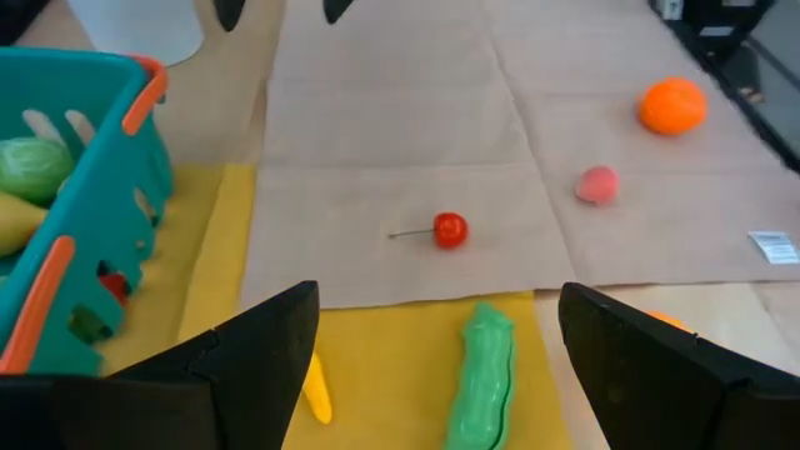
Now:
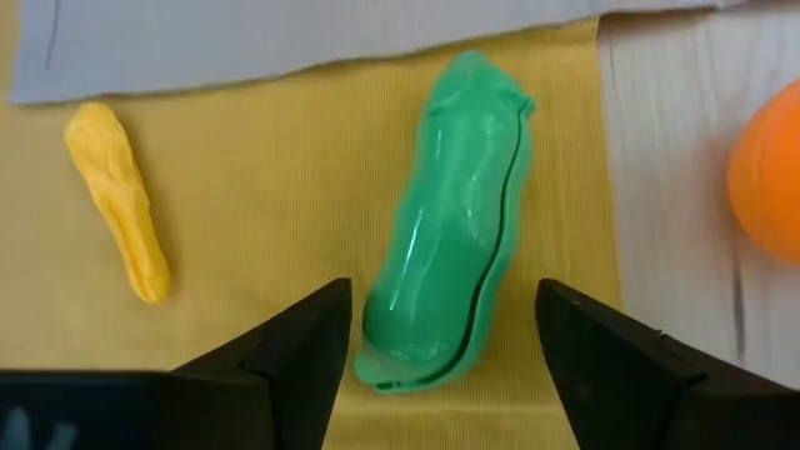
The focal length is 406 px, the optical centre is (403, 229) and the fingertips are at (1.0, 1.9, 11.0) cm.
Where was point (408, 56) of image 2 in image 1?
[452, 300]
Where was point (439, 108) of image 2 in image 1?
[478, 328]
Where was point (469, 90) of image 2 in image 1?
[490, 320]
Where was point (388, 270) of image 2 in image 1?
[457, 407]
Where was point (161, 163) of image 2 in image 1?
[325, 347]
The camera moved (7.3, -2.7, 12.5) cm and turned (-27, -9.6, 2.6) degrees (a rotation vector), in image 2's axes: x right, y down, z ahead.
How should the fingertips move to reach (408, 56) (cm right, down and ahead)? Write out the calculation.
Match in image 1: (452, 300)
Lens distortion: small
Corrected for the turn = (452, 300) rotated by (27, 9.6, -2.6) degrees = (526, 99)
Shift in x = 526 − 408 = 118 px
Pixels from centre = 526 − 403 = 123 px
Depth = (focal length × move right − pixels from centre × move ahead) ÷ shift = (406 × 7.3 − 123 × 12.5) ÷ 118 = (2963.8 − 1537.5) ÷ 118 = 1426.3 ÷ 118 = 12.1 cm
Right of the camera = (x − centre x) × depth ÷ focal length = (408 − 403) × 12.1 ÷ 406 = 0.1 cm
Down from the camera = (y − centre y) × depth ÷ focal length = (56 − 229) × 12.1 ÷ 406 = -5.2 cm
Offset = (right, down, depth) − fingertips = (0.1, -5.2, 12.1) − (1.0, 1.9, 11.0) = (-0.9, -7.1, 1.1) cm
Is that point where the fingertips would close? no
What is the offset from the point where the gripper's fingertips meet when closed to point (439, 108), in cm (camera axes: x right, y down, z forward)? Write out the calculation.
Match in image 1: (478, 328)
Lens distortion: small
Corrected for the turn = (478, 328) rotated by (27, 9.6, -2.6) degrees = (553, 127)
Shift in x = 553 − 439 = 114 px
Pixels from centre = 553 − 403 = 150 px
Depth = (focal length × move right − pixels from centre × move ahead) ÷ shift = (406 × 7.3 − 150 × 12.5) ÷ 114 = (2963.8 − 1875) ÷ 114 = 1088.8 ÷ 114 = 9.6 cm
Right of the camera = (x − centre x) × depth ÷ focal length = (439 − 403) × 9.6 ÷ 406 = 0.9 cm
Down from the camera = (y − centre y) × depth ÷ focal length = (108 − 229) × 9.6 ÷ 406 = -2.9 cm
Offset = (right, down, depth) − fingertips = (0.9, -2.9, 9.6) − (1.0, 1.9, 11.0) = (-0.1, -4.8, -1.4) cm
Is that point where the fingertips would close? no
